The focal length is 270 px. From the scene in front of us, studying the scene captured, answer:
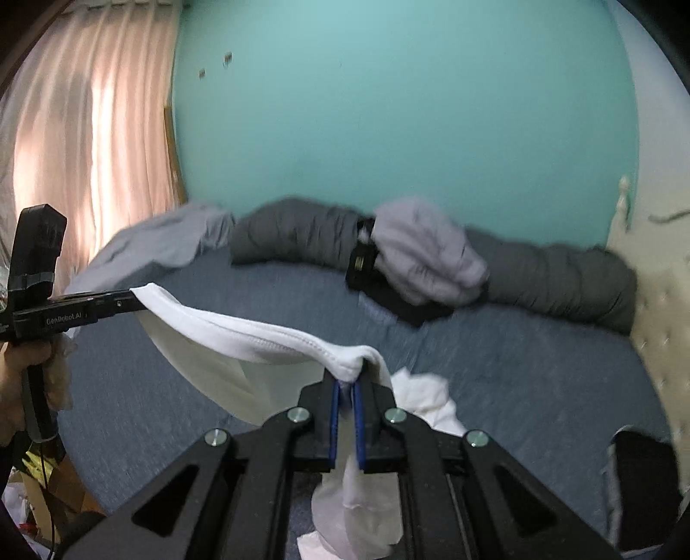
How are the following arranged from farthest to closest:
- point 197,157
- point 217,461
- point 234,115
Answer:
point 197,157 > point 234,115 > point 217,461

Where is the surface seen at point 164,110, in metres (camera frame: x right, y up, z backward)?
(-1.340, 1.362, -1.244)

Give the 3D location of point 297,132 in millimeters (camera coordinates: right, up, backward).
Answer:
(-253, 851, -1191)

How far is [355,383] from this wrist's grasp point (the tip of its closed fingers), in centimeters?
3.0

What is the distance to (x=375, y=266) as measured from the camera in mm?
899

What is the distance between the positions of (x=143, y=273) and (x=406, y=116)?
1350 millimetres

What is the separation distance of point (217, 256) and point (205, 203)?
65.7 cm

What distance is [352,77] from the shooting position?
3.097ft

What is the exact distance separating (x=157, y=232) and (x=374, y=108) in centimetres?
132.6

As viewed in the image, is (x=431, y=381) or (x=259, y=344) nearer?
(x=259, y=344)

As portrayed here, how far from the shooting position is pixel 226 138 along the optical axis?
1.346 meters

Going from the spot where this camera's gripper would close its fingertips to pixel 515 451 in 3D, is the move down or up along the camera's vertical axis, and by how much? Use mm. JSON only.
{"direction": "down", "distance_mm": 283}

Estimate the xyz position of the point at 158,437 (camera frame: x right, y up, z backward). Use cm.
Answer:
(-40.9, -31.4, -40.8)

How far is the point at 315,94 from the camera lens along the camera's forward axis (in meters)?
1.050

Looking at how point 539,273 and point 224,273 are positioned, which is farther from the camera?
point 224,273

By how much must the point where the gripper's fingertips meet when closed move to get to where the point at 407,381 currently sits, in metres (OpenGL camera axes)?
(0.128, -0.144, -0.394)

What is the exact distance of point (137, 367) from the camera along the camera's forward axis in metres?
0.560

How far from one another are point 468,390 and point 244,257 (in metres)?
0.971

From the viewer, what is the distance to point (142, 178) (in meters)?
1.300

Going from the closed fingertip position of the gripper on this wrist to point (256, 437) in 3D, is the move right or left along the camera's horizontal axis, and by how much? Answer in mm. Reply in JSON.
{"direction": "left", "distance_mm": 28}

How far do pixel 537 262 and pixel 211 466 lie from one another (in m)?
1.036

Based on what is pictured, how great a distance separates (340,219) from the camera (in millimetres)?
1079

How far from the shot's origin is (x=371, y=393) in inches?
3.68

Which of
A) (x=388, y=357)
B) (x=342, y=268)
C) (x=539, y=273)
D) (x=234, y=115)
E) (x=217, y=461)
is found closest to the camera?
(x=217, y=461)

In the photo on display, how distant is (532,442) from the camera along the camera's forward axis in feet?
1.284

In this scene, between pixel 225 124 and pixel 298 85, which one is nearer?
pixel 298 85

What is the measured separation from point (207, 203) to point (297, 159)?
75.2 cm
